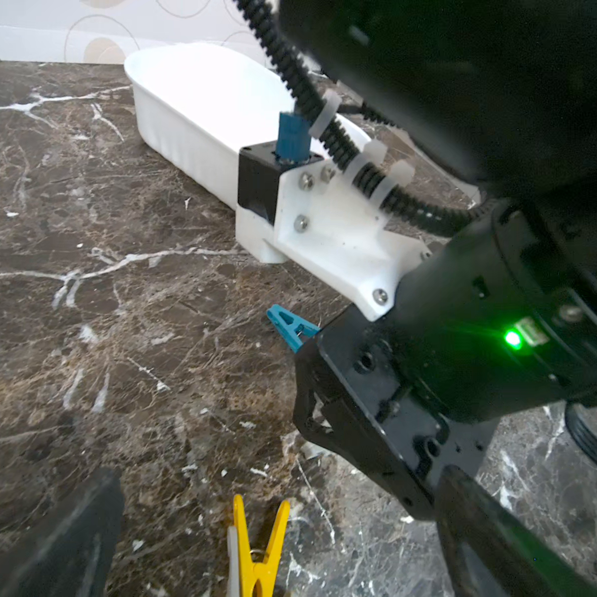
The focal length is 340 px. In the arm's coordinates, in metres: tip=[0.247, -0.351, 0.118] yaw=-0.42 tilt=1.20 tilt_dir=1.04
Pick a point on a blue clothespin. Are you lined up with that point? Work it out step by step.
Blue clothespin: pixel (290, 325)
Going straight down, the gripper lands at: (217, 541)
Gap right in the image ~ 0.041 m
Gap up in the image ~ 0.130 m
Image right, in the arm's axes = (cos(yaw), sin(yaw)) = (cos(-0.42), sin(-0.42)) = (0.913, -0.408)
Image up, in the arm's axes = (-sin(yaw), cos(yaw)) = (0.408, 0.913)
Move = gap right * image right + gap up * image up = 0.041 * (0.913, -0.408) + 0.130 * (0.408, 0.913) = (0.090, 0.102) m
Goal = tip + move = (0.247, -0.351) + (0.090, 0.102) = (0.337, -0.249) m
Length of the move = sqrt(0.090**2 + 0.102**2) = 0.136 m
Lined up (within 0.02 m)? 0.136 >= 0.02, so no
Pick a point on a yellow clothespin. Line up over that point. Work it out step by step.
Yellow clothespin: pixel (257, 548)
Going straight down, the gripper lands at: (217, 541)
Gap right in the image ~ 0.022 m
Gap up in the image ~ -0.002 m
Image right, in the arm's axes = (cos(yaw), sin(yaw)) = (cos(-0.42), sin(-0.42)) = (0.913, -0.408)
Image up, in the arm's axes = (-sin(yaw), cos(yaw)) = (0.408, 0.913)
Move = gap right * image right + gap up * image up = 0.022 * (0.913, -0.408) + (-0.002) * (0.408, 0.913) = (0.019, -0.011) m
Goal = tip + move = (0.247, -0.351) + (0.019, -0.011) = (0.266, -0.362) m
Length of the move = sqrt(0.019**2 + (-0.011)**2) = 0.022 m
Lined up before the move (within 0.02 m)? 0.022 >= 0.02, so no
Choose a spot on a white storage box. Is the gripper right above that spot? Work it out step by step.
White storage box: pixel (195, 103)
Going straight down, the gripper lands at: (217, 541)
Gap right in the image ~ -0.077 m
Gap up in the image ~ 0.415 m
Image right, in the arm's axes = (cos(yaw), sin(yaw)) = (cos(-0.42), sin(-0.42)) = (0.913, -0.408)
Image up, in the arm's axes = (-sin(yaw), cos(yaw)) = (0.408, 0.913)
Move = gap right * image right + gap up * image up = -0.077 * (0.913, -0.408) + 0.415 * (0.408, 0.913) = (0.099, 0.410) m
Goal = tip + move = (0.247, -0.351) + (0.099, 0.410) = (0.346, 0.059) m
Length of the move = sqrt(0.099**2 + 0.410**2) = 0.422 m
Lined up (within 0.02 m)? 0.422 >= 0.02, so no
